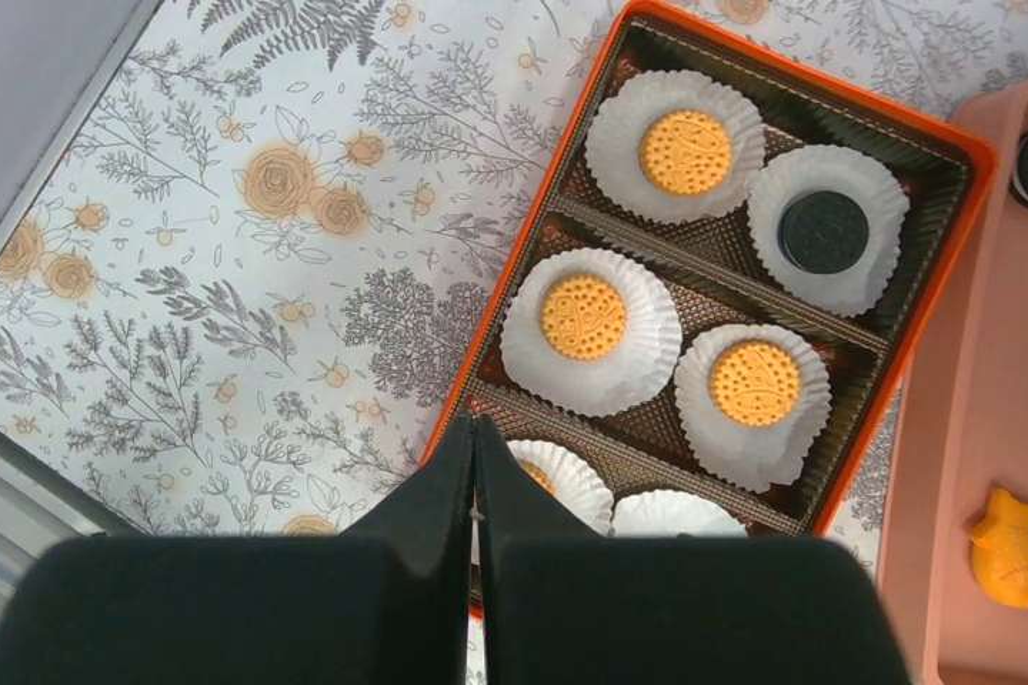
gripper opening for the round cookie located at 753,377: 5 cm
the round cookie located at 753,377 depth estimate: 34 cm
